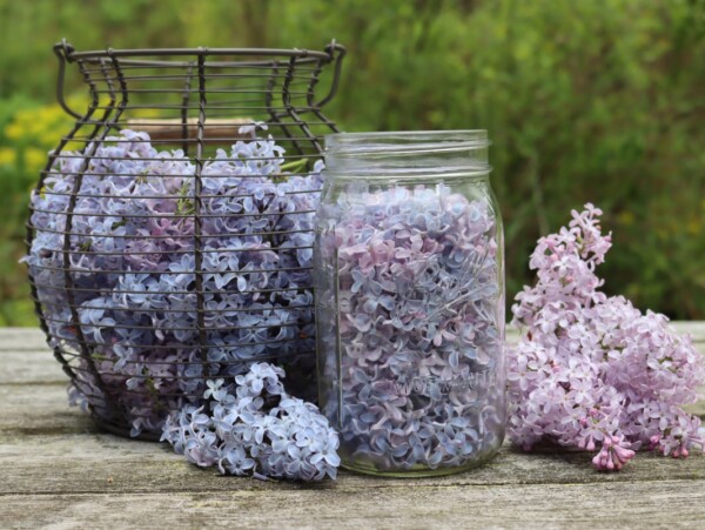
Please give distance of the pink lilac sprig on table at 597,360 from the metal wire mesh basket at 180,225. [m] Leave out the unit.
0.236
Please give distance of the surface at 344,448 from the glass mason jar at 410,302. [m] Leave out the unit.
0.089
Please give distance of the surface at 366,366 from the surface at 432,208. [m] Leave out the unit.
0.086
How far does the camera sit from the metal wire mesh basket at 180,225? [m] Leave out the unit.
0.757
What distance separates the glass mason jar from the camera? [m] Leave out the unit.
0.705
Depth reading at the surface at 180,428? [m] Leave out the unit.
0.754
